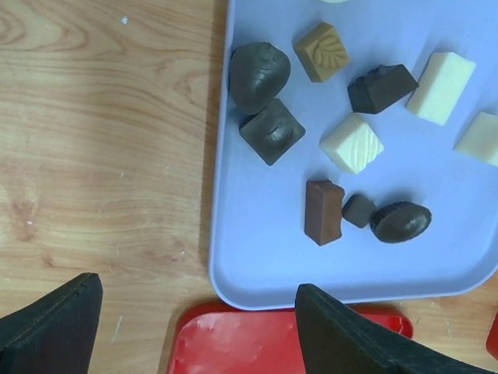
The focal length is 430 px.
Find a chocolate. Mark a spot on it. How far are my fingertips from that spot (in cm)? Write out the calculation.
Where the fingertips would meet: pixel (196, 288), depth ≈ 14.9 cm
Chocolate: pixel (385, 85), depth ≈ 22.1 cm
Ahead = object depth - fingertip depth = 22.1 - 14.9 = 7.2 cm
Right of the fingertips ≈ 9.8 cm
Down from the fingertips ≈ -9.6 cm
Straight-line distance = sqrt(ahead^2 + right^2 + down^2) = sqrt(7.2^2 + 9.8^2 + (-9.6)^2) = 15.5 cm
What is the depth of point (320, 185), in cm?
25.8
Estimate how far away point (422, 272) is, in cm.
31.6
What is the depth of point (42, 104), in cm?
21.7
